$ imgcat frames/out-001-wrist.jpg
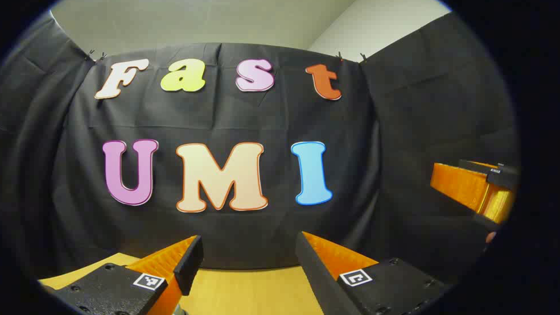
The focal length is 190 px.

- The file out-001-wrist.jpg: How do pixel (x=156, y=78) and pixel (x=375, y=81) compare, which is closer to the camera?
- Pixel (x=156, y=78)
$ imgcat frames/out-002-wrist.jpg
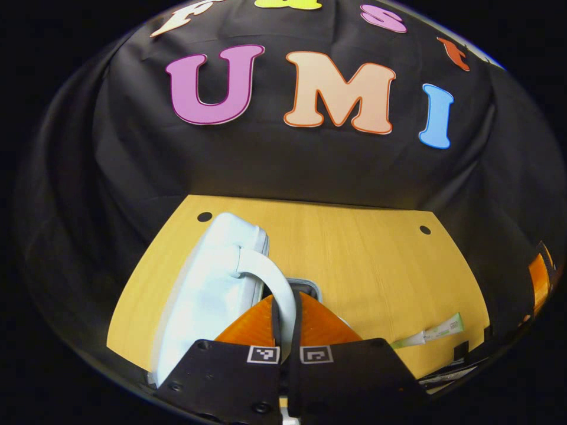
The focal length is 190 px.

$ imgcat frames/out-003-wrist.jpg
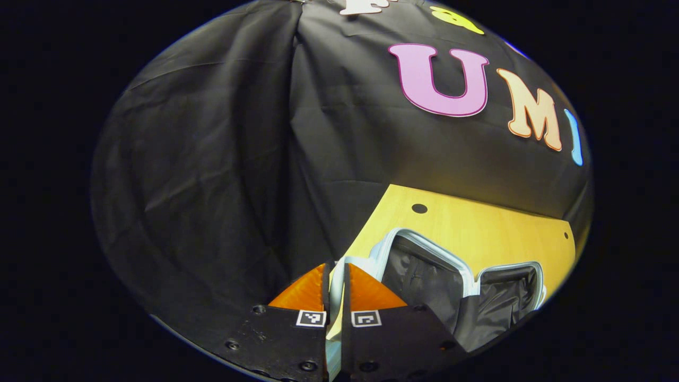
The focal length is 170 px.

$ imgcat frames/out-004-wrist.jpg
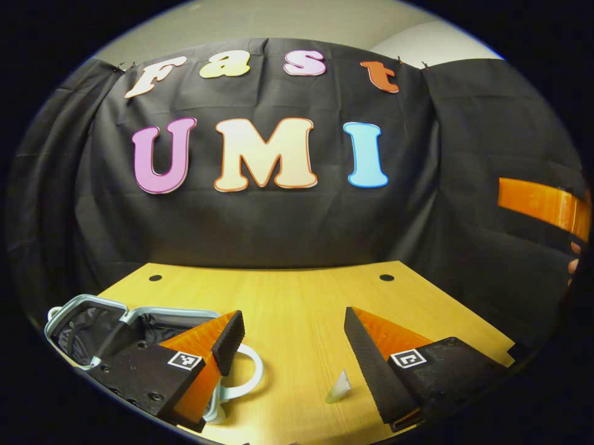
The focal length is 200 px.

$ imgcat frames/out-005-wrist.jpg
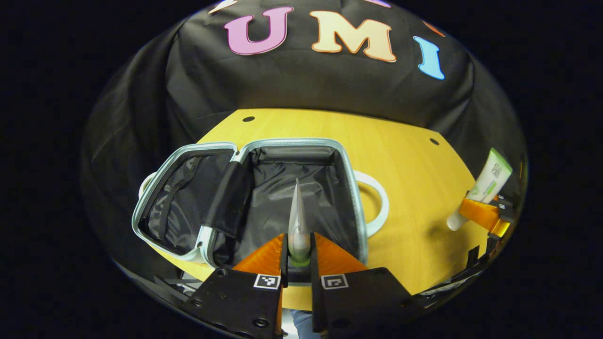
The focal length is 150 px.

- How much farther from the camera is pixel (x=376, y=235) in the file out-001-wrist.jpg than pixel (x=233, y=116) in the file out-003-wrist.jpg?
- 317 mm
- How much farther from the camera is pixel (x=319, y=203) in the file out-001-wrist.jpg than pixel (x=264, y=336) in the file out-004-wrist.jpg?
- 398 mm
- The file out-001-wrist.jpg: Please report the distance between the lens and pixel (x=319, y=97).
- ~846 mm
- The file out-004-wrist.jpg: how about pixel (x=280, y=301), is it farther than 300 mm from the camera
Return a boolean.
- True
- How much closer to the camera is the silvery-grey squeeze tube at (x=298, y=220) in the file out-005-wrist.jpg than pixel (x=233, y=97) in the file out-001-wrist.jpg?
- 611 mm
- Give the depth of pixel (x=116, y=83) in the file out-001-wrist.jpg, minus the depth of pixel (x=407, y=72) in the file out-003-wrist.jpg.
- 249 mm
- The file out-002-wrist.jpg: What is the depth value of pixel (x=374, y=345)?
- ~60 mm
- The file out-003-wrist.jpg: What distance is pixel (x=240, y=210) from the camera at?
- ~470 mm
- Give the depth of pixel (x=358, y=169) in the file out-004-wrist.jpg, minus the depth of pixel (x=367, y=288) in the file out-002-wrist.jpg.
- 247 mm
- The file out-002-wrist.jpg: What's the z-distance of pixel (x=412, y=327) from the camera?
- ~235 mm
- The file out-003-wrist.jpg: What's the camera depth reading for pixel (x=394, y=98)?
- ~419 mm
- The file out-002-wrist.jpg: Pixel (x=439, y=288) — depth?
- ~293 mm
